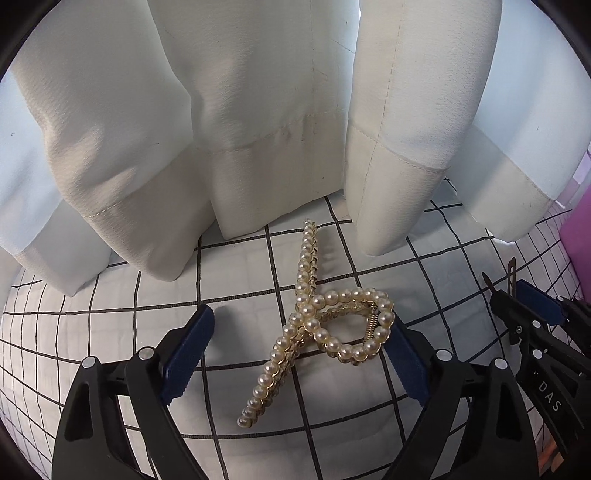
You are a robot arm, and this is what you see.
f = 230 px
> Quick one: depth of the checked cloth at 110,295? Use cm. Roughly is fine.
12
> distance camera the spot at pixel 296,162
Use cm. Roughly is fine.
12
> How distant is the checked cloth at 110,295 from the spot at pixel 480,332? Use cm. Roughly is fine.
25
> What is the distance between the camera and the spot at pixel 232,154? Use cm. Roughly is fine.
9
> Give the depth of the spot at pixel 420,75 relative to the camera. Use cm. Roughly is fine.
5
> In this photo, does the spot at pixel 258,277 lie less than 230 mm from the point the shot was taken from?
Yes
